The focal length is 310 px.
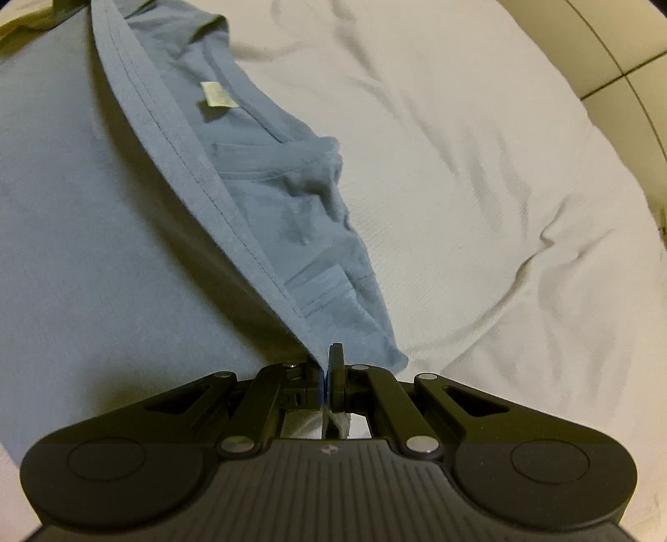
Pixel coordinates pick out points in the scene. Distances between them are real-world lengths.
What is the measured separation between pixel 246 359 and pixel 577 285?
0.328 meters

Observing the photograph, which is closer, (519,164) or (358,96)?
(358,96)

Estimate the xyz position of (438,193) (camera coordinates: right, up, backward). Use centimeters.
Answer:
(9.2, 7.5, -24.0)

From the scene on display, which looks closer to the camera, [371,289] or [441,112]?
[371,289]

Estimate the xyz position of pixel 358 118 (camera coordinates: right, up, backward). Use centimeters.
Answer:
(2.4, 13.2, -22.4)

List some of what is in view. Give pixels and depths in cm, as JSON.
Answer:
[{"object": "small pale label", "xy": [214, 94], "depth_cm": 18.3}, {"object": "bunched sleeve", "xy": [321, 166], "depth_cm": 18.4}]

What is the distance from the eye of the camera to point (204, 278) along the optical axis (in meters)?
0.158

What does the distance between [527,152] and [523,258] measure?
0.148 meters

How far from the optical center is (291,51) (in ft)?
0.715

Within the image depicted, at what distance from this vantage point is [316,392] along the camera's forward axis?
0.306 ft

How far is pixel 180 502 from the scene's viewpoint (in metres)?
0.039

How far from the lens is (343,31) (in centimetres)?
23.7

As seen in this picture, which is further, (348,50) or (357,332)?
(348,50)

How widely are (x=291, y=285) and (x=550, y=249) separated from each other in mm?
289

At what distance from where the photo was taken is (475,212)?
0.253m

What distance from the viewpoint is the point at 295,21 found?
0.734 ft

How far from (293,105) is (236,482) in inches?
9.26

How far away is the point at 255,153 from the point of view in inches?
7.30
